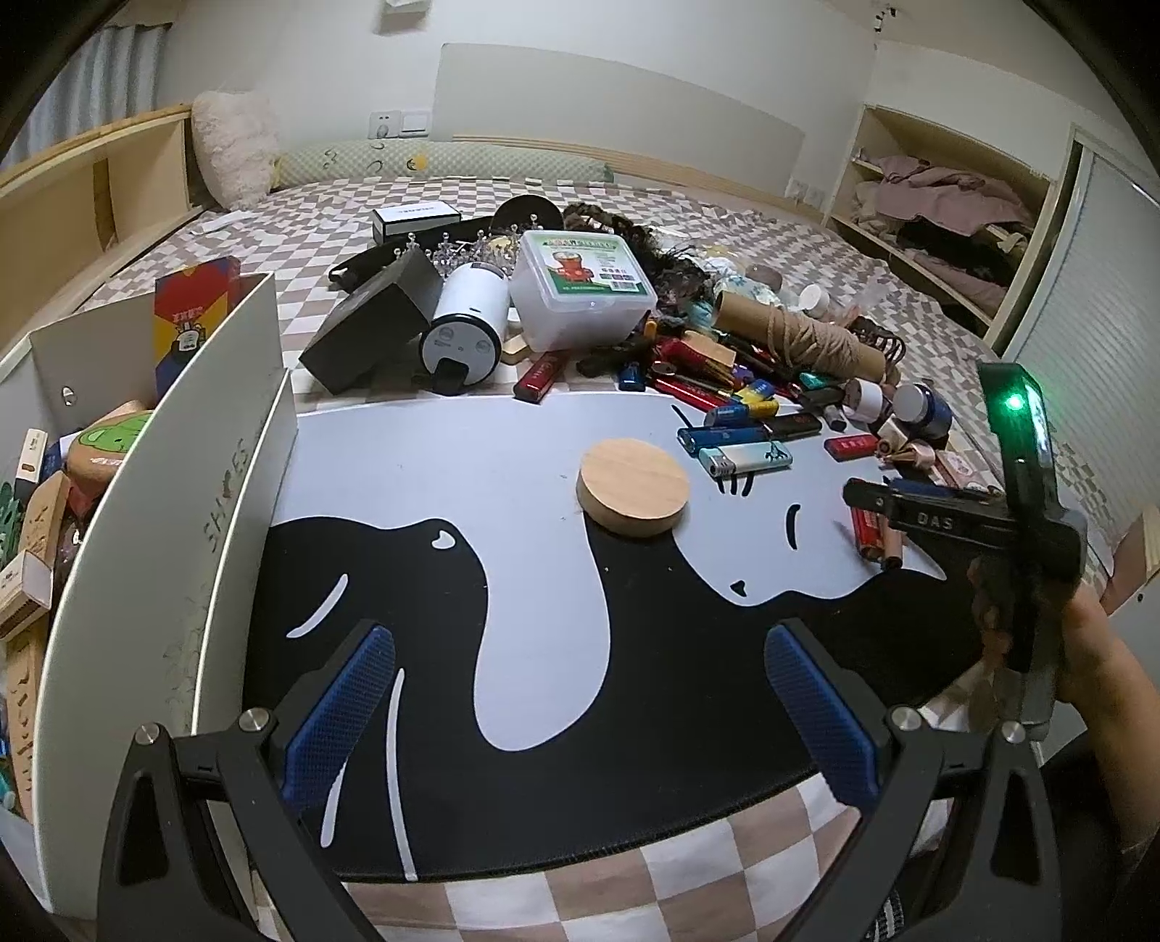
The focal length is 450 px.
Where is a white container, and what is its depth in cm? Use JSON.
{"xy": [218, 465], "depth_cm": 14.9}
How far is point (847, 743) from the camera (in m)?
0.063
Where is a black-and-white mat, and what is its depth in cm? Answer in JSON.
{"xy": [506, 579], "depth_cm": 22.0}
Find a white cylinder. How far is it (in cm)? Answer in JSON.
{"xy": [462, 318], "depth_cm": 29.1}
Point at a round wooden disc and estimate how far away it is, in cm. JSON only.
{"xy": [633, 488], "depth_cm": 25.5}
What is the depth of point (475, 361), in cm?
31.5
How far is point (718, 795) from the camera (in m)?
0.155
